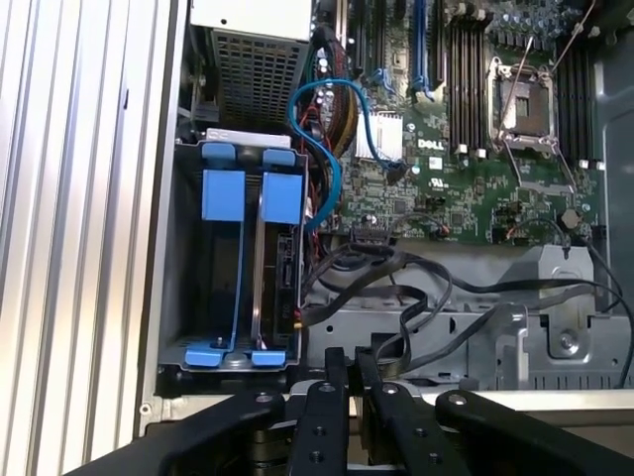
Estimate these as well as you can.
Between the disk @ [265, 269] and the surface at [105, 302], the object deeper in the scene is the surface at [105, 302].
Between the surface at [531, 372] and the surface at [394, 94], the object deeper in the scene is the surface at [394, 94].
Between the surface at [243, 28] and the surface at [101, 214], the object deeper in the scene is the surface at [101, 214].
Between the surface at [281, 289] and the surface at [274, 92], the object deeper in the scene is the surface at [274, 92].
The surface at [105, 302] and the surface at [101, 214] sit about 76 mm from each other.
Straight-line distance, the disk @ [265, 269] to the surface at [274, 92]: 130 mm.
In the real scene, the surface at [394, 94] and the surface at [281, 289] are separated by 252 mm, point to point.
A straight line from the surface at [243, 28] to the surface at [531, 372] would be 297 mm long.
